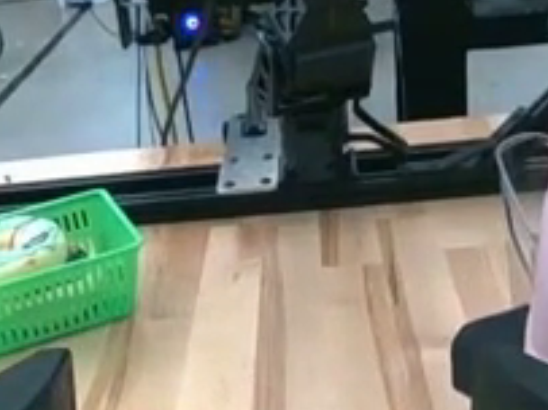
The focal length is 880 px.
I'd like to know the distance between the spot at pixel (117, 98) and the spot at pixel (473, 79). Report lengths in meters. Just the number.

2.792

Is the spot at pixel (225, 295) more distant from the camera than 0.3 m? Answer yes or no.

Yes

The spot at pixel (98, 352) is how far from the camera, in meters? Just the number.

0.566

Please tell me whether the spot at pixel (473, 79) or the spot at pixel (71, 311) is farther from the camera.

spot at pixel (473, 79)

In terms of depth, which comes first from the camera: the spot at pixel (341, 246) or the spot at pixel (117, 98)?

spot at pixel (341, 246)

